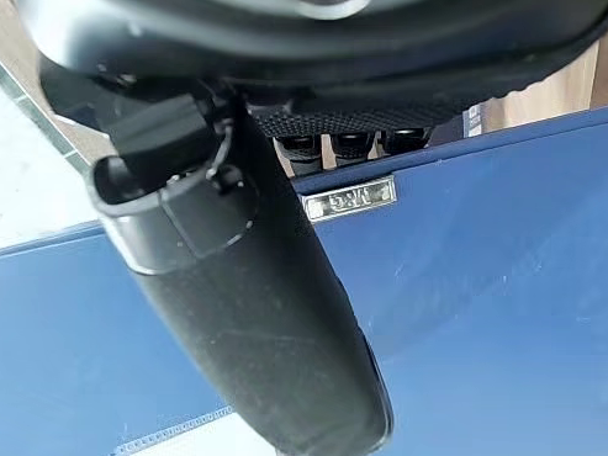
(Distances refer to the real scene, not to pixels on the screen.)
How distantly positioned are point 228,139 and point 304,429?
2.54 inches

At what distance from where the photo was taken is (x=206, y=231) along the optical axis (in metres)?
0.062

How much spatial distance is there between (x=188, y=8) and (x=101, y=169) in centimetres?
3.1

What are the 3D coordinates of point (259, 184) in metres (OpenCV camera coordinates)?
(-0.008, -0.007, 0.065)

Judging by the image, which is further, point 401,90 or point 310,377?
point 310,377

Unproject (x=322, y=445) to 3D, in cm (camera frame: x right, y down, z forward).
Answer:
(0.4, 5.0, 8.7)

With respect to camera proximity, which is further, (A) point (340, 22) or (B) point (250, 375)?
(B) point (250, 375)

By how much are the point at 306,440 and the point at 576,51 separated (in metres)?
0.091

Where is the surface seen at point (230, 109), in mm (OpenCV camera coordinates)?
(-12, -19, 61)

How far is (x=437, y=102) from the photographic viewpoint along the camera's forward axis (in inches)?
2.48

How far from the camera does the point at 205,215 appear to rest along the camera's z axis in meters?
0.061

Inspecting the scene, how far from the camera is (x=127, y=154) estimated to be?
61 millimetres

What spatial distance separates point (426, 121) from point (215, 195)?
0.042 meters

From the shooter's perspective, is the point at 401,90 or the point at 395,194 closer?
the point at 401,90

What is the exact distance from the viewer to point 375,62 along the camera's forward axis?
52 mm

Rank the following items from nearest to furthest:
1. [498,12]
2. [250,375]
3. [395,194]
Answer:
1. [498,12]
2. [250,375]
3. [395,194]

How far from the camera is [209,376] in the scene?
78mm

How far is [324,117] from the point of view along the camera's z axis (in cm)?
6.8

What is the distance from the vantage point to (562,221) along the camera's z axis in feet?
0.504

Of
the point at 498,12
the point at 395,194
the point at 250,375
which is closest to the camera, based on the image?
the point at 498,12

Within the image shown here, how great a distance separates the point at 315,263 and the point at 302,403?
31mm

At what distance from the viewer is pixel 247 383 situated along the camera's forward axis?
0.077 metres
